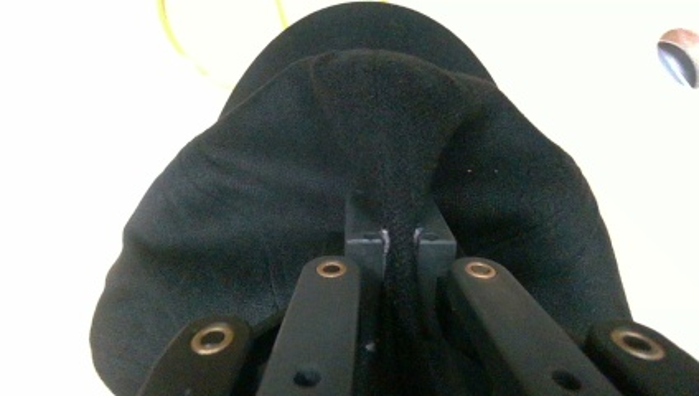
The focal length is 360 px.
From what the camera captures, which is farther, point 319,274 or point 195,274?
point 195,274

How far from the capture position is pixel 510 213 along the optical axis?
0.114m

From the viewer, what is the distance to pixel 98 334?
0.121 metres

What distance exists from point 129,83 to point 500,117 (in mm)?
230

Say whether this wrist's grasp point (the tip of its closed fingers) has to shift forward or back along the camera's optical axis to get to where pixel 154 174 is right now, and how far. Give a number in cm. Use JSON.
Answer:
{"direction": "forward", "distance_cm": 11.1}

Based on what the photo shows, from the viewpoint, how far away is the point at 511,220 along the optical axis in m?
0.114

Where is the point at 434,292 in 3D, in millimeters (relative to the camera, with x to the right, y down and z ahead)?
(19, 22, 81)

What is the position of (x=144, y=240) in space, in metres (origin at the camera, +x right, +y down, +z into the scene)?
(-0.073, 0.015, 0.127)

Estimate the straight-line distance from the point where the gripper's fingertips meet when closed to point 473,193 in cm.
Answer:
3.4

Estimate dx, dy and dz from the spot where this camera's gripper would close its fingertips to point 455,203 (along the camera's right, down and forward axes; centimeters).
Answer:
(2.6, -0.5, 0.4)

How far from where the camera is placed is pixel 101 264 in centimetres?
21.2

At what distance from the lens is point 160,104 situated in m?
0.233

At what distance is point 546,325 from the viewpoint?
0.057 metres

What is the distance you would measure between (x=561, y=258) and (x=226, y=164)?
118 mm

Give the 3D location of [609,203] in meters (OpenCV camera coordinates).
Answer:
(0.174, 0.004, 0.238)

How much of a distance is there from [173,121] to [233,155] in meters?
0.124

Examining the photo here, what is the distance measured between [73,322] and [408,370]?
0.215m

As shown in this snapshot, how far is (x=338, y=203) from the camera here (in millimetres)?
118

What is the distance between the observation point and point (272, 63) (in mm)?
163

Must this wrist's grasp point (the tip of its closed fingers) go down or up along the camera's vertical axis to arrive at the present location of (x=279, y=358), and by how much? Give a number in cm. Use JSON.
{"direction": "down", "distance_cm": 1.7}

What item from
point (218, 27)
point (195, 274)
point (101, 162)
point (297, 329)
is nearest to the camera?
point (297, 329)

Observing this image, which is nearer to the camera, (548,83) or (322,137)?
(322,137)

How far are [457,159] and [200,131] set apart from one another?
0.173m

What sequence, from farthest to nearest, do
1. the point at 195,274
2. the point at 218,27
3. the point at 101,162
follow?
the point at 218,27
the point at 101,162
the point at 195,274

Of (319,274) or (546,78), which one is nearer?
(319,274)

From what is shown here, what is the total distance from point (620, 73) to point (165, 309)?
0.318 meters

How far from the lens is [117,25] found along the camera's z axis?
0.241 metres
